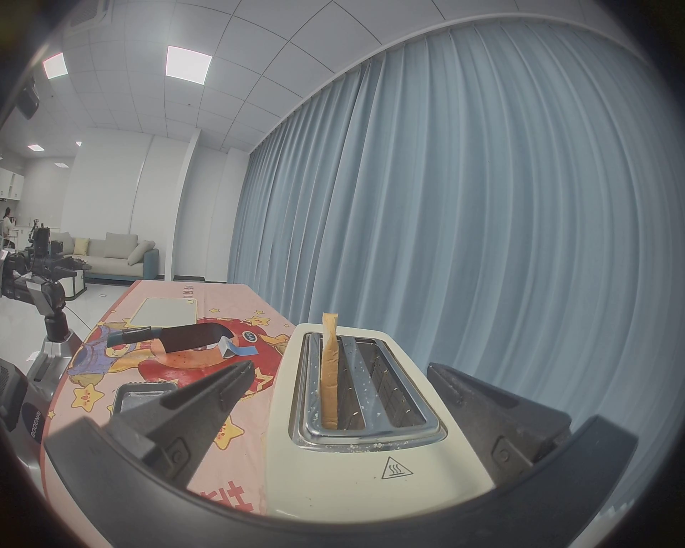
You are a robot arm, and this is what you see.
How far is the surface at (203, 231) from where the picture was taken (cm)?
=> 312.2 cm from the camera.
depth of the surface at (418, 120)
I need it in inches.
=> I'd say 30.6 in.
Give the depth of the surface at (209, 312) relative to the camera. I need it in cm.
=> I'd say 51.9 cm.
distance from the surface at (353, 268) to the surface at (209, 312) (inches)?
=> About 29.5 in.
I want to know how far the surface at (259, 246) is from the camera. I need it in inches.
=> 82.0 in from the camera.
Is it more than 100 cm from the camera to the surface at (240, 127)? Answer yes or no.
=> Yes.
